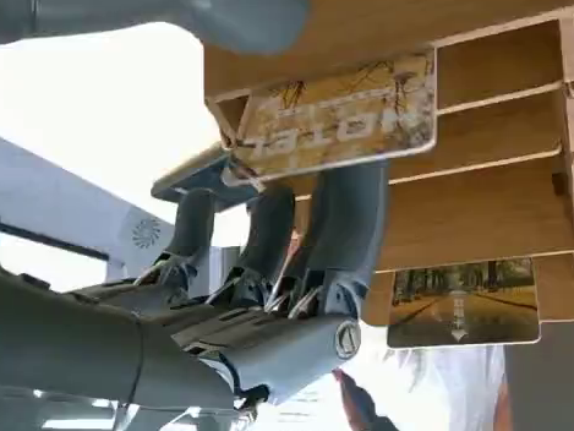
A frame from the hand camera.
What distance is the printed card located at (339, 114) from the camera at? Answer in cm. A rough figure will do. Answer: 13 centimetres.
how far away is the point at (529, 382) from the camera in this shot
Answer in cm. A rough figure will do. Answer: 32 centimetres.
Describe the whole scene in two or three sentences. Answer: A grey robotic hand with jointed fingers reaches across the view beside a wooden rack with several slots. Cards printed with autumn scenery are at the rack, one of them near the fingertips. The background is very bright, with a pale wall on the left.
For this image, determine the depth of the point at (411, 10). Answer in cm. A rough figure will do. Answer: 13 centimetres.
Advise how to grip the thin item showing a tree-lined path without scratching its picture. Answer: Hold it gently by its edges.
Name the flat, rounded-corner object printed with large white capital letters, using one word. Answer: Card
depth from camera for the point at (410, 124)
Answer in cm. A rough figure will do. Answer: 12 centimetres.
